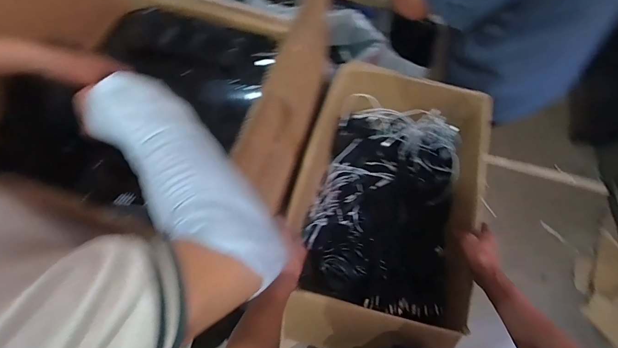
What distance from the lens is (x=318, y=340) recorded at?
27.24 inches

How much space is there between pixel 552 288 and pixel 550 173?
1.797ft

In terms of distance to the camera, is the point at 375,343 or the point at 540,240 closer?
the point at 375,343

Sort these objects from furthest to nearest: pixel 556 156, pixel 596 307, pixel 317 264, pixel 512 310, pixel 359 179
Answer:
pixel 556 156
pixel 596 307
pixel 359 179
pixel 317 264
pixel 512 310

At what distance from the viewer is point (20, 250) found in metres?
0.286

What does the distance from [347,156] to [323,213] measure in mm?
181

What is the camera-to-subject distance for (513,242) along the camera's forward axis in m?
1.572

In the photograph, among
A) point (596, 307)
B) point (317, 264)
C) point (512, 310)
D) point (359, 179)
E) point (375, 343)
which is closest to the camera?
point (512, 310)

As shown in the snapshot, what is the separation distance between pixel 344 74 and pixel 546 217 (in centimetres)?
132.4

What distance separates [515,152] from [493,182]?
1.516 ft

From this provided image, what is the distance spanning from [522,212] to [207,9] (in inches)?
60.38

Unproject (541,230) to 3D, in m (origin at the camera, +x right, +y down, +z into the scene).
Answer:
(1.085, 0.263, 1.568)

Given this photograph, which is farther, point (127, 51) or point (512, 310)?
point (127, 51)

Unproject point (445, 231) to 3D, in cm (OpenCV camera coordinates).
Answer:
(33.5, 14.0, 82.9)

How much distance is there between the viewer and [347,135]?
0.969m

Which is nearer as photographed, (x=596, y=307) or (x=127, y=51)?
(x=127, y=51)

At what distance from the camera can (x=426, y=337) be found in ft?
1.948

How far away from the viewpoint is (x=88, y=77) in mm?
567

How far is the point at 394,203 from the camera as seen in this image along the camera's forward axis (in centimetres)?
87.1

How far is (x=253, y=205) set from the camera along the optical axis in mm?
341

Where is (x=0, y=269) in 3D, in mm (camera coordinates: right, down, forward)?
(-220, 69, 251)

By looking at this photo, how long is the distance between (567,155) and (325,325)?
175.7cm

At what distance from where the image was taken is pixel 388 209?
86.5cm
